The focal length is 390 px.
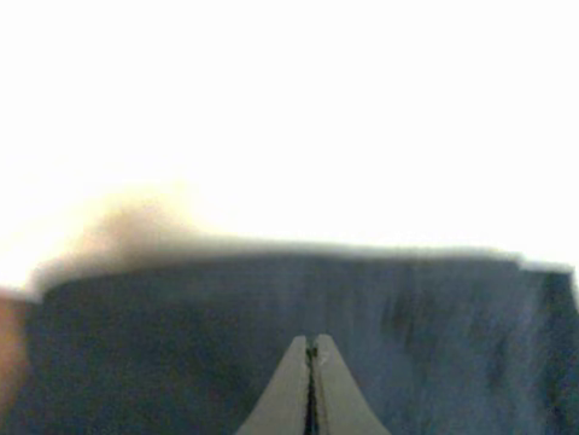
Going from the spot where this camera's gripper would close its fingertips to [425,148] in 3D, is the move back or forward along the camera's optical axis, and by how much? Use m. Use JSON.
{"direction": "forward", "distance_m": 0.055}

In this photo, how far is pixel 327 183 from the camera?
0.175m

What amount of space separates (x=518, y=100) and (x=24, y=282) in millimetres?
365

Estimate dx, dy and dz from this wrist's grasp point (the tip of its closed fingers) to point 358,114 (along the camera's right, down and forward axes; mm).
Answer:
(21, -73, 52)

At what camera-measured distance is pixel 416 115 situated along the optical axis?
14.1 cm

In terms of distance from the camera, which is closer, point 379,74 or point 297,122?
point 379,74

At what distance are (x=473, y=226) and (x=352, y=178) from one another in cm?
5.9

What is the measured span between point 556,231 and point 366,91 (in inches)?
4.12

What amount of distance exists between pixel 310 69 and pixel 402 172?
56 millimetres

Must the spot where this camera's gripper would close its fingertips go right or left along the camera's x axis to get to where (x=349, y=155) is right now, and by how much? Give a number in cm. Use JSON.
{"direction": "right", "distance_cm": 1.9}

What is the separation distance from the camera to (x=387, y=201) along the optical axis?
0.567 ft

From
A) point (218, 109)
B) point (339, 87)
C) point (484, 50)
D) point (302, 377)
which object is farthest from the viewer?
point (218, 109)

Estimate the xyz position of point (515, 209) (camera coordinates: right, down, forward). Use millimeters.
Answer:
(96, -3, 159)

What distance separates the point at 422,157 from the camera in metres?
0.153

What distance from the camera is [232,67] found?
147mm

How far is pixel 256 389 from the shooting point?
0.190 m

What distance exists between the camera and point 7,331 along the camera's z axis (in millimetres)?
313

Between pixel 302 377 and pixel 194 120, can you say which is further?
pixel 194 120

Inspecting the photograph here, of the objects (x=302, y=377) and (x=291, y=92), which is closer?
(x=302, y=377)

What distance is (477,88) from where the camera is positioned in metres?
0.129

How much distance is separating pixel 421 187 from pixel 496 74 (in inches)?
2.11

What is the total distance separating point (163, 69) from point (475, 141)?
124 mm

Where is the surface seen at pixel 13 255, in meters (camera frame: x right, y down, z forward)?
(-0.203, 0.028, 0.301)

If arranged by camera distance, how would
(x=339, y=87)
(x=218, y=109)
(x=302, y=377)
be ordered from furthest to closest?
(x=218, y=109) → (x=339, y=87) → (x=302, y=377)

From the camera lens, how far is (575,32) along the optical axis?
0.111 metres

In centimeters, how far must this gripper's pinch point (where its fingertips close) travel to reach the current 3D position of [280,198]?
10.3

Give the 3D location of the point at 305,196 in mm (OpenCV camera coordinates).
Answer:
(8, -10, 183)
